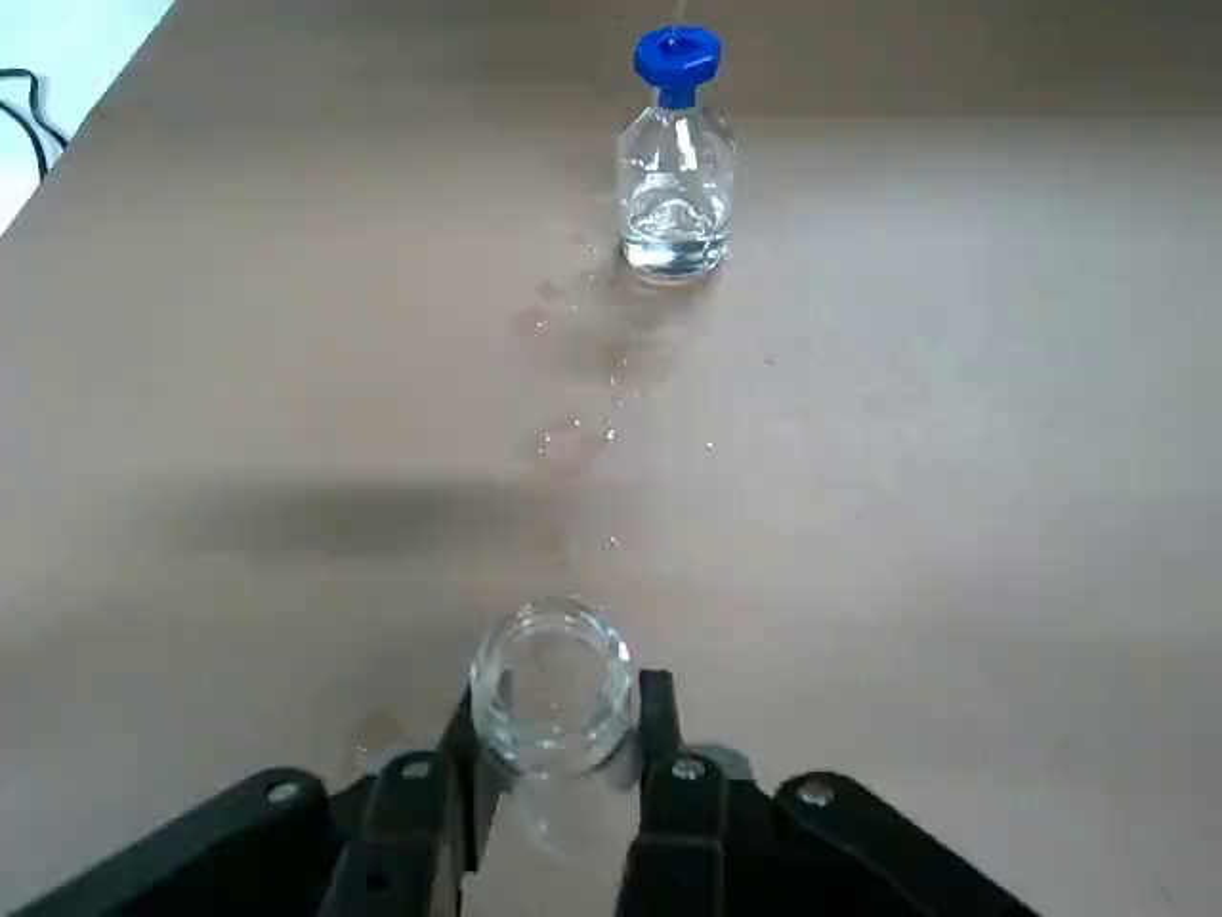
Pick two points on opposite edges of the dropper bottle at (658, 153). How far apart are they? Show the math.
Actual size: about 5.5 cm
Edges: (617, 153), (734, 153)
Size in the image = 734 - 617 = 117 px
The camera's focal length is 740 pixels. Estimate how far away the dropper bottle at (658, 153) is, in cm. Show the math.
Distance = focal length * actual size / size in the image = 740 * 5.5 / 117 = 34.8 cm
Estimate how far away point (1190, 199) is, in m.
0.40
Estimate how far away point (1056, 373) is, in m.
0.34
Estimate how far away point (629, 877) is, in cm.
7.9
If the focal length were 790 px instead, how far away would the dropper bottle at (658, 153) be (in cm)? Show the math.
Distance = focal length * actual size / size in the image = 790 * 5.5 / 117 = 37.1 cm
